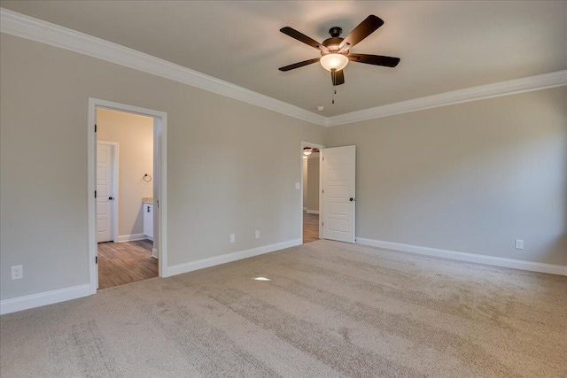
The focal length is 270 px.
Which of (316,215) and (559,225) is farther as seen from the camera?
(316,215)

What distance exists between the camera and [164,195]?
11.5 feet

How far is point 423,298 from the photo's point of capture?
294 cm

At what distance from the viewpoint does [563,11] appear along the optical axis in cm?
237

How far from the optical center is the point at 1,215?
97.0 inches

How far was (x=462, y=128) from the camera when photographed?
14.5 feet

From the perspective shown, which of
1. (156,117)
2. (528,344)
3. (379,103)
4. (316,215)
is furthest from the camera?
(316,215)

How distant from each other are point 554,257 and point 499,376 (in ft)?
10.2

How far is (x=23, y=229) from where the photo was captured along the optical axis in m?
2.57

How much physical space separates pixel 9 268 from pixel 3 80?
172 centimetres

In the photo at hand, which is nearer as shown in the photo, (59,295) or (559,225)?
(59,295)

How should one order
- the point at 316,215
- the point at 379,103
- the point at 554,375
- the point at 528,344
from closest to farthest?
1. the point at 554,375
2. the point at 528,344
3. the point at 379,103
4. the point at 316,215

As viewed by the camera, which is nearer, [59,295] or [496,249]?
[59,295]

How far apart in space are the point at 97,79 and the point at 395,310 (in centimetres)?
396

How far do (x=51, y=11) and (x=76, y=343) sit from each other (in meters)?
2.83

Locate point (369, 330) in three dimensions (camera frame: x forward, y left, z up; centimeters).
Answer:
(229, -73, -120)

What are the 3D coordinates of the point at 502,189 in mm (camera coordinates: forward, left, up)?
(4098, -3310, -13)

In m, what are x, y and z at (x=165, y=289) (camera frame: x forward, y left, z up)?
(3.13, 1.36, -1.16)

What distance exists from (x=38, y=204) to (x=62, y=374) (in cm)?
171

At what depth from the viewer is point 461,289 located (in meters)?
3.22

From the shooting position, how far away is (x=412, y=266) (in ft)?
13.4

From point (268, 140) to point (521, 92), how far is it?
3.89 m

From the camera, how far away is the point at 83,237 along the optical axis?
2902mm
